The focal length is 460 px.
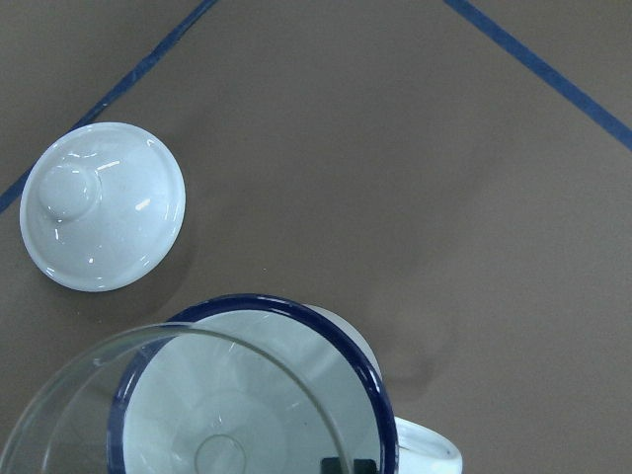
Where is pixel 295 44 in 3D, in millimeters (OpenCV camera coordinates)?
(-14, -128, 301)

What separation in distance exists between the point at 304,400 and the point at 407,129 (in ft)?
0.58

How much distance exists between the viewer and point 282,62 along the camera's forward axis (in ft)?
0.99

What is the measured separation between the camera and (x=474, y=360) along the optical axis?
0.845 ft

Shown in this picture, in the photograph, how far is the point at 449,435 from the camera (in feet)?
0.83

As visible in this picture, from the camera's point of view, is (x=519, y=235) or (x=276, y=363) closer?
(x=276, y=363)

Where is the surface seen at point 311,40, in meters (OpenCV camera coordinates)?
(-0.003, -0.130, 0.300)

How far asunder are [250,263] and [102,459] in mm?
129

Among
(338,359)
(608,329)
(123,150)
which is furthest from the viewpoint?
(123,150)

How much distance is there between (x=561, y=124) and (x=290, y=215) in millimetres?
171

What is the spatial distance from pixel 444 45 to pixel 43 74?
273mm

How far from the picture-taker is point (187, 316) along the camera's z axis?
197 millimetres

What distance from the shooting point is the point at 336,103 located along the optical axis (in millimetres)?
292

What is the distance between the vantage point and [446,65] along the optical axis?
287mm

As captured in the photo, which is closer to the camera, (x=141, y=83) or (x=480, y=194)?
(x=480, y=194)

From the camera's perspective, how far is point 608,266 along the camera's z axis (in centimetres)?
25.8

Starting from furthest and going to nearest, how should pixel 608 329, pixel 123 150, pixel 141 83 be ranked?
pixel 141 83 → pixel 123 150 → pixel 608 329

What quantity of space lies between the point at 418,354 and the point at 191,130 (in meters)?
0.20

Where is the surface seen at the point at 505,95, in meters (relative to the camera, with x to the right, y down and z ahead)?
(0.115, -0.088, 0.280)

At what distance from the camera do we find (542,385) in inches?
9.91

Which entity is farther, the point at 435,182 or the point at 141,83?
the point at 141,83

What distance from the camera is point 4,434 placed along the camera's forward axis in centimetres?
28.1

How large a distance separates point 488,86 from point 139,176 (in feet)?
0.72
